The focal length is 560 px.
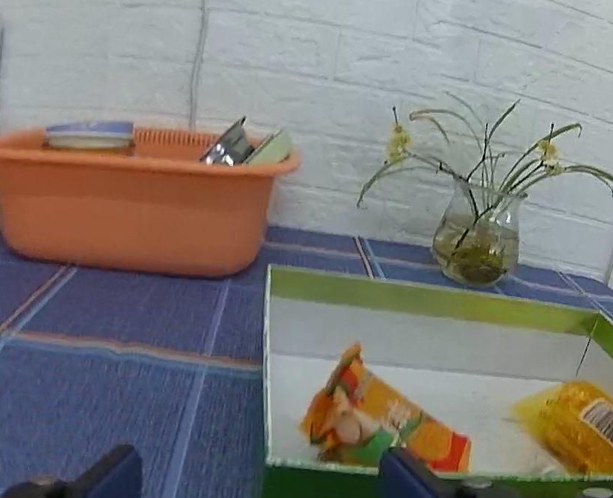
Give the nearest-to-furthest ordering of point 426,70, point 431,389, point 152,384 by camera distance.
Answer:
1. point 152,384
2. point 431,389
3. point 426,70

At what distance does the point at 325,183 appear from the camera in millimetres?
758

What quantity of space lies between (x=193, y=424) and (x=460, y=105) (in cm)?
58.7

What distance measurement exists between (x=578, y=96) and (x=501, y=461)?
0.612 metres

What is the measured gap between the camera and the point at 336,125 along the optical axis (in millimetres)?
735

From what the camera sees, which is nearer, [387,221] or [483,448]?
[483,448]

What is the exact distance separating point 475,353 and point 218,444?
224 mm

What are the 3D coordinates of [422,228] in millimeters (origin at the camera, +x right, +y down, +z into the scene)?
(166, -31, 782)

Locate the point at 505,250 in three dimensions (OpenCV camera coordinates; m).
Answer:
(0.240, -0.003, 0.640)

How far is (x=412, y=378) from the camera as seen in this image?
0.406 meters

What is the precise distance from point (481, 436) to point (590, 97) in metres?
0.604

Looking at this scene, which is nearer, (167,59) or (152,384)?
(152,384)

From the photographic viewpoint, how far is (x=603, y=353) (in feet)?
1.311

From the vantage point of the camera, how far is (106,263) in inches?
20.43

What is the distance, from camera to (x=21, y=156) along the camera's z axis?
45.3cm

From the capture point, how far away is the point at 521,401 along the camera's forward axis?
367 millimetres

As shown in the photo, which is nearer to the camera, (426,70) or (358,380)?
(358,380)

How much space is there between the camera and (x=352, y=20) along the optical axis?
2.274ft

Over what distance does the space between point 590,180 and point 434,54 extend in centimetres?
30.3

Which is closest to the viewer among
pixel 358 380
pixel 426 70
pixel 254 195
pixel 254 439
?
pixel 358 380

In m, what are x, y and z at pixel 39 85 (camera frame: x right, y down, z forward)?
(-0.370, -0.242, 0.696)

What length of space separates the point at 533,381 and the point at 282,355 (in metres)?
0.211

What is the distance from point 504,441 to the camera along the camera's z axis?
0.339 meters
